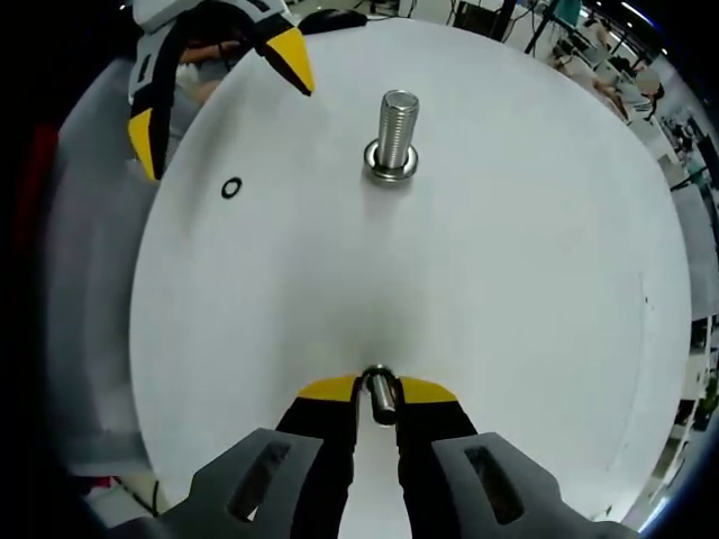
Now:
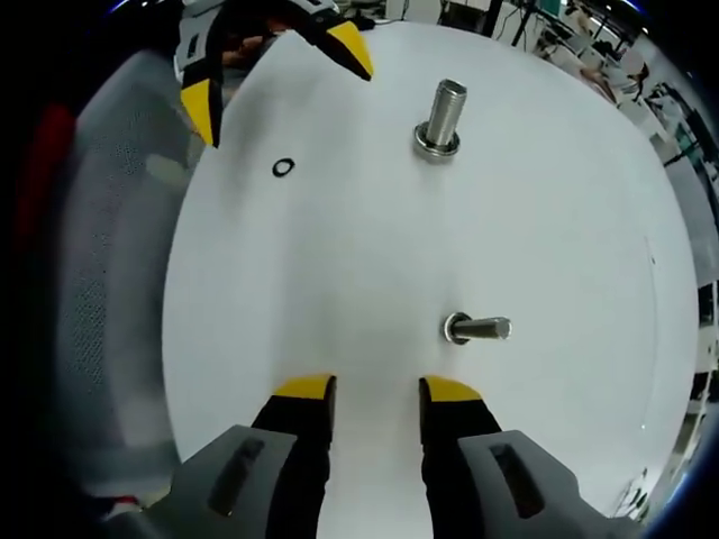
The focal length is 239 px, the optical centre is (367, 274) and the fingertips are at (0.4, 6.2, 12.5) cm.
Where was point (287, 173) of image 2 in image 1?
[234, 194]
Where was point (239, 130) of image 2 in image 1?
[204, 140]
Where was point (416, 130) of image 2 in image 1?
[367, 150]
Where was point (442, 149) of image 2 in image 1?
[396, 173]
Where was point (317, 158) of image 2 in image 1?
[268, 177]
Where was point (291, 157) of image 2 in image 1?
[240, 177]
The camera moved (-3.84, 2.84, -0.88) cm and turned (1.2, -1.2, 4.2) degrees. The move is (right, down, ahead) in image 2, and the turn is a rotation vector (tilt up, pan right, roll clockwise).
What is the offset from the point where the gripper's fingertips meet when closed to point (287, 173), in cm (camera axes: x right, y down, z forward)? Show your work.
In image 1: (234, 194)
Lens distortion: too large to triangulate
Estimated depth: about 16.5 cm
Right of the camera: about -6.2 cm
Down from the camera: about -7.8 cm
From the fingertips = (right, down, depth) - fingertips = (-6.2, -7.8, 16.5) - (0.4, 6.2, 12.5) = (-6.6, -14.0, 4.0) cm
Would the fingertips close on that exact spot? no
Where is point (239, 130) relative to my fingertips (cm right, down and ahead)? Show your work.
In image 1: (204, 140)
Lens distortion: too large to triangulate
Estimated depth: about 18.1 cm
Right of the camera: about -12.7 cm
Down from the camera: about -14.3 cm
From the fingertips = (right, down, depth) - fingertips = (-12.7, -14.3, 18.1) - (0.4, 6.2, 12.5) = (-13.1, -20.5, 5.6) cm
Would the fingertips close on that exact spot? no
